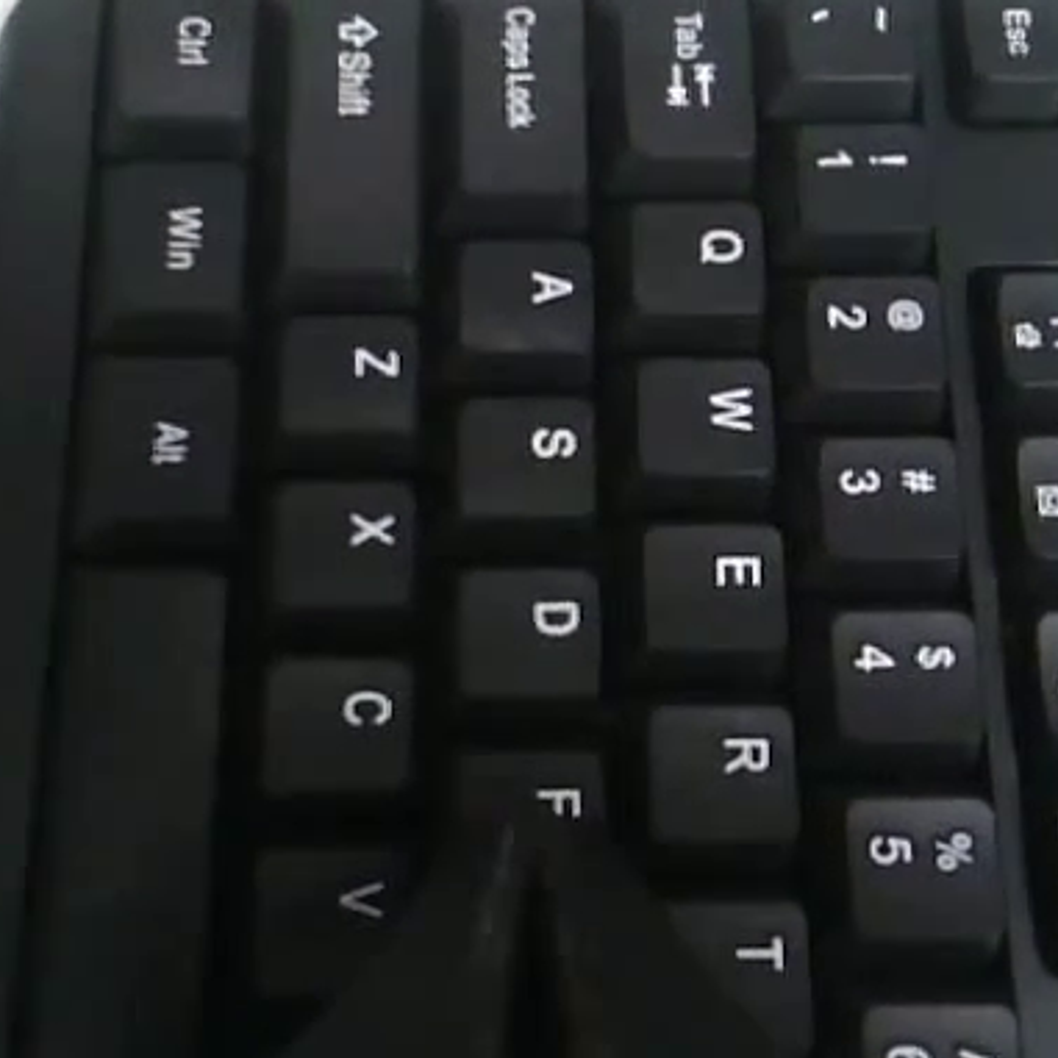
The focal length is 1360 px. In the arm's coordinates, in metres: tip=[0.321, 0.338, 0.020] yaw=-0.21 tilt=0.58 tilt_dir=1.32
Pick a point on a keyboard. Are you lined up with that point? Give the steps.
Keyboard: at (659, 423)
Spot straight below the gripper: (523, 989)
Error right in the image ≈ 0.014 m
Error up in the image ≈ 0.058 m
Image right, in the arm's axes = (cos(yaw), sin(yaw)) = (cos(-0.21), sin(-0.21)) = (0.978, -0.208)
Image up, in the arm's axes = (-sin(yaw), cos(yaw)) = (0.208, 0.978)
Move = error right * image right + error up * image up = 0.014 * (0.978, -0.208) + 0.058 * (0.208, 0.978) = (0.026, 0.054) m
Goal = tip + move = (0.321, 0.338) + (0.026, 0.054) = (0.347, 0.392) m
Length of the move = sqrt(0.026^2 + 0.054^2) = 0.060 m
Lined up (within 0.02 m)? 0.060 >= 0.02, so no
